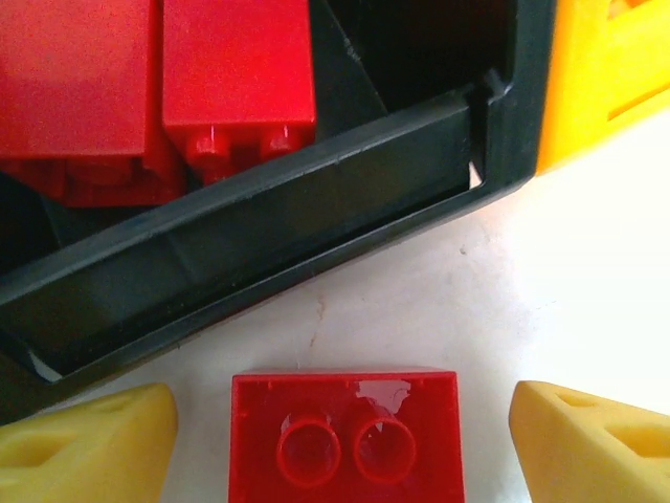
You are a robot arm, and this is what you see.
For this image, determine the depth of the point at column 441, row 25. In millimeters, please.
Around 85 millimeters
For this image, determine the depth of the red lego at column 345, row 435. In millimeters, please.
Around 87 millimeters
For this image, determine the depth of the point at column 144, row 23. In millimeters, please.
Around 87 millimeters
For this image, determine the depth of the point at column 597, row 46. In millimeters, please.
Around 77 millimeters
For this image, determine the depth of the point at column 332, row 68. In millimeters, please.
Around 126 millimeters
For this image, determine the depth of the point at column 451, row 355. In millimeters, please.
Around 112 millimeters
